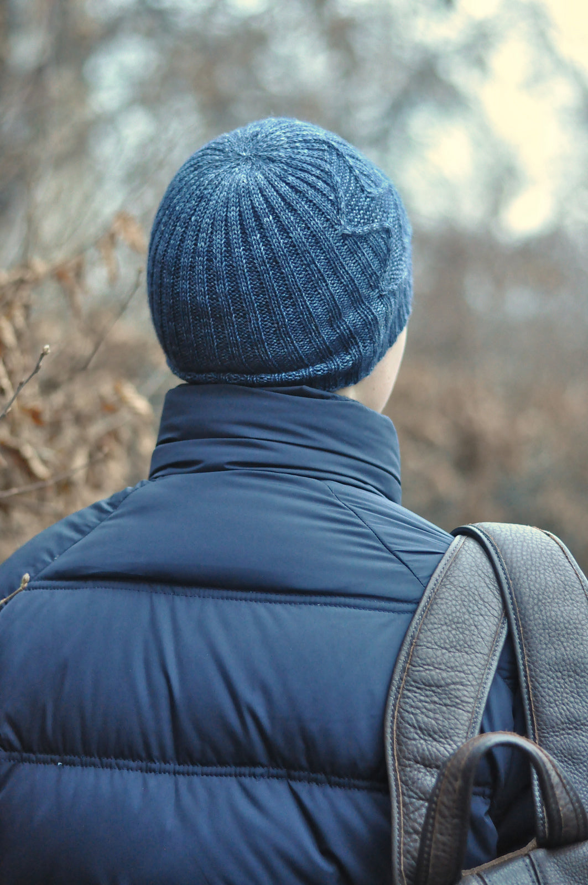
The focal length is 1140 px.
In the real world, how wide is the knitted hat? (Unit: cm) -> 21.6 centimeters
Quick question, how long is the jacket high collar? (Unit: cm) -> 18.7 centimeters
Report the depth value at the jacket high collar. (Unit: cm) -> 88.5 centimeters
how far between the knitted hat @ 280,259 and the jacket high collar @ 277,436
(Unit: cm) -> 13.7 centimeters
